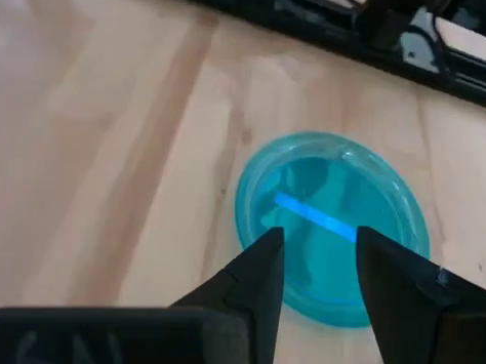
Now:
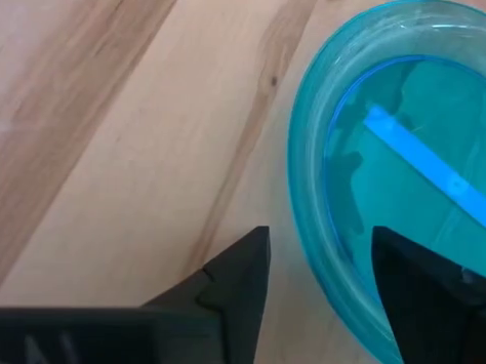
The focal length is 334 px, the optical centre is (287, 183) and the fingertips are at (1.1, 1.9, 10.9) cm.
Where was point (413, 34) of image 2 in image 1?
[293, 149]
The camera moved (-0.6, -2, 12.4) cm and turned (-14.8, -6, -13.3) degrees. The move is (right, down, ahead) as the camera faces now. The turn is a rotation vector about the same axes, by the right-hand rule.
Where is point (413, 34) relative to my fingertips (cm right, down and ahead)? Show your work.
Same point in image 1: (293, 149)
Lens distortion: small
Corrected for the turn = (293, 149) rotated by (14.8, 6, 13.3) degrees = (348, 64)
Shift in x = 348 - 413 = -65 px
Pixels from centre = 348 - 287 = 61 px
Depth = (focal length · move right - pixels from centre · move ahead) / shift = (334 · (-0.6) - 61 · 12.4) / (-65) = (-200.4 - 756.4) / (-65) = -956.8 / (-65) = 14.7 cm
Right of the camera = (x - centre x) · depth / focal length = (413 - 287) · 14.7 / 334 = 5.5 cm
Down from the camera = (y - centre y) · depth / focal length = (34 - 183) · 14.7 / 334 = -6.6 cm
From the fingertips = (right, down, depth) - fingertips = (5.5, -6.6, 14.7) - (1.1, 1.9, 10.9) = (4.4, -8.5, 3.8) cm
If I closed now, would that point be between the fingertips? no
